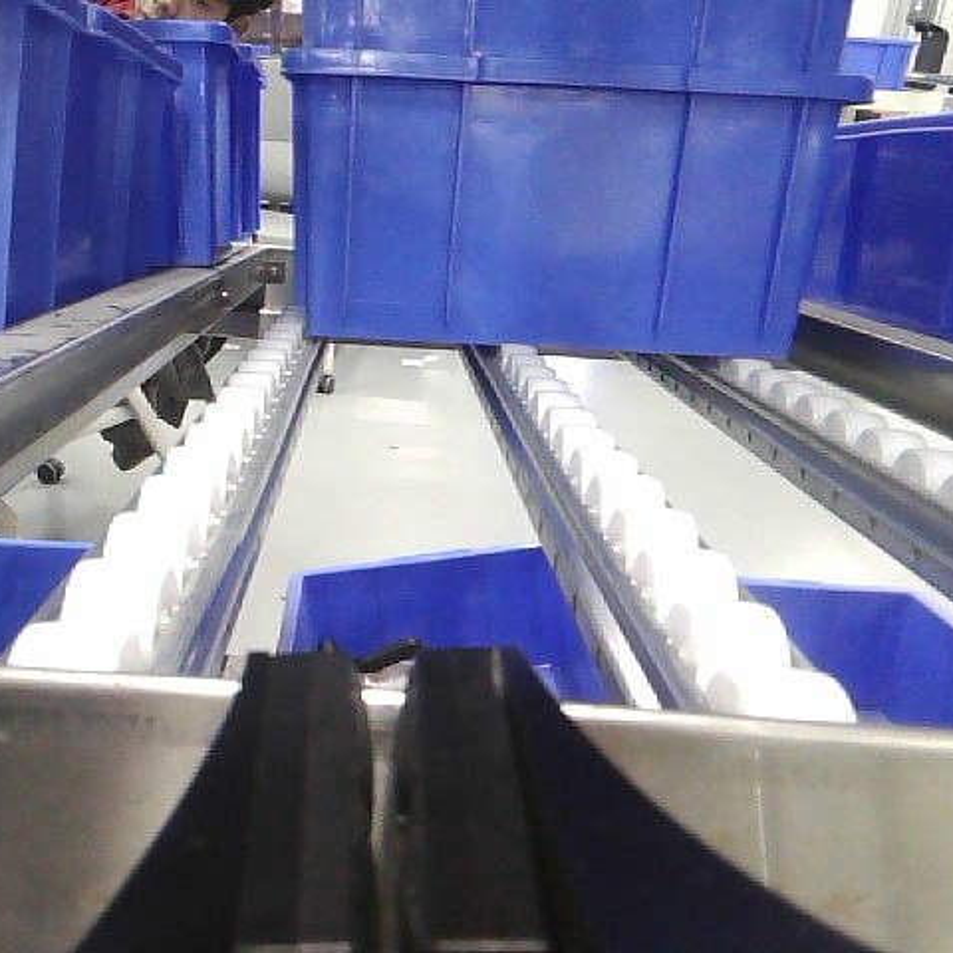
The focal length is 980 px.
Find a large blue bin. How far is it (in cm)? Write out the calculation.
Location: (533, 177)
Edge pixels: (298, 177), (822, 177)
Apparent size = 822 - 298 = 524 px
True size ≈ 33.1 cm
Distance from the camera = focal length · true size / apparent size = 980 · 33.1 / 524 = 61.9 cm
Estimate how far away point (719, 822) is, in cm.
16.5
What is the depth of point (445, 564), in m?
1.10
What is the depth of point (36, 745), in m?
0.16
